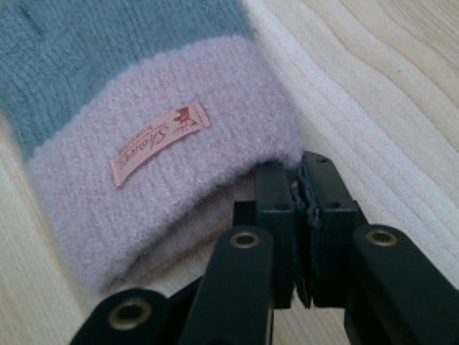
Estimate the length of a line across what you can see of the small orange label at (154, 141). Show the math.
Physical span: about 3.5 cm
Opposite edges: (112, 170), (202, 109)
Span in the image = sqrt((202 - 112)^2 + (170 - 109)^2) = 109 px
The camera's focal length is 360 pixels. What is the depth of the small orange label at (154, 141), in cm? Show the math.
Depth = focal length * physical span / span in the image = 360 * 3.5 / 109 = 11.6 cm
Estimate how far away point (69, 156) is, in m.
0.125
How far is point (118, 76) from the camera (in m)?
0.134
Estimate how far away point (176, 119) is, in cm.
11.9
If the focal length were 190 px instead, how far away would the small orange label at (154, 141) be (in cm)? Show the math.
Depth = focal length * physical span / span in the image = 190 * 3.5 / 109 = 6.1 cm
